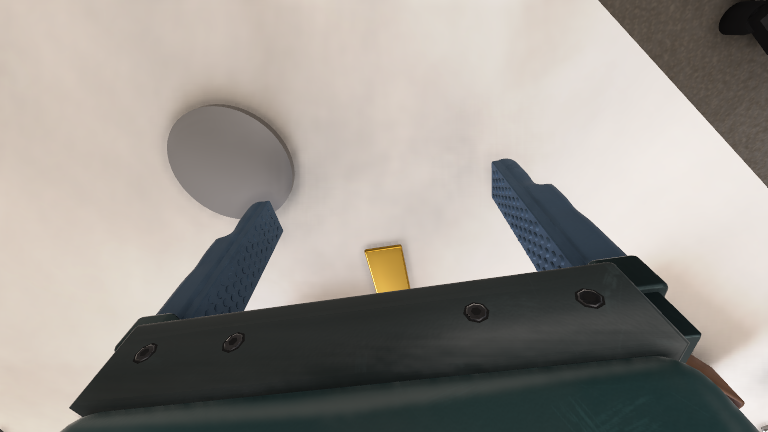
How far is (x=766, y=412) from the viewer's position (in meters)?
0.320

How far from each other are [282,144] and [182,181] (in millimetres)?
65

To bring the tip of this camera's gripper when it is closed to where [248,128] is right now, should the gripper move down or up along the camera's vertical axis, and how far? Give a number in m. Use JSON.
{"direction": "up", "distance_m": 0.037}

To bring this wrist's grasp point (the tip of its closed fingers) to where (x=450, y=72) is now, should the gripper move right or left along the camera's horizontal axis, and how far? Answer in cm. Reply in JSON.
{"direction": "right", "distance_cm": 3.4}

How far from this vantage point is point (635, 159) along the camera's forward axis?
0.553 ft

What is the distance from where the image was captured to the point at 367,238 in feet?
0.657

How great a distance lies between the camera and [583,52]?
14.1 centimetres

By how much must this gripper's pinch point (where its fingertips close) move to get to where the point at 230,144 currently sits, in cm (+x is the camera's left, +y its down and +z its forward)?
(8.0, -2.9, 0.9)

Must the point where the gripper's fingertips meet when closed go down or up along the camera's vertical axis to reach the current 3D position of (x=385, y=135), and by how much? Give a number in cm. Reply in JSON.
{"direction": "up", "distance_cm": 3.5}

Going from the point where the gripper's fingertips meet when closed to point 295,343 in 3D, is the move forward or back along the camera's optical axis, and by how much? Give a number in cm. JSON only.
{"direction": "back", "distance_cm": 9.3}

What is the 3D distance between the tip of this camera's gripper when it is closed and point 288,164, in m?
0.057

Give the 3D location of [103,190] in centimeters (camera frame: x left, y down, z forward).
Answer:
(17.1, -1.6, 18.3)

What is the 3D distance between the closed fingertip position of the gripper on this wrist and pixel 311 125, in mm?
54

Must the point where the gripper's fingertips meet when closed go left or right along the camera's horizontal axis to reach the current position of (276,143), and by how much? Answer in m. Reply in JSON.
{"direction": "left", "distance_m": 0.056}

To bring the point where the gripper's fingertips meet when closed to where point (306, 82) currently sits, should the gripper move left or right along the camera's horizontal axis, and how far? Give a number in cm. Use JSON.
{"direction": "left", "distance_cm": 3.6}

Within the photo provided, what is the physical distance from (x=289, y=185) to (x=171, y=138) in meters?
0.065

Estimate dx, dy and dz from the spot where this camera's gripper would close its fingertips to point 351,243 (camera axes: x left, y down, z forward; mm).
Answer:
(20, 28, 50)

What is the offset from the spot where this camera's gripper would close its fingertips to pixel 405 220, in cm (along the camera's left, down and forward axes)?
(-1.6, 1.2, 4.0)

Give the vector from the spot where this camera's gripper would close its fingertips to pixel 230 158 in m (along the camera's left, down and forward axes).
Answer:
(0.083, -0.023, 0.013)

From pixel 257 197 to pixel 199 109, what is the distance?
0.054m
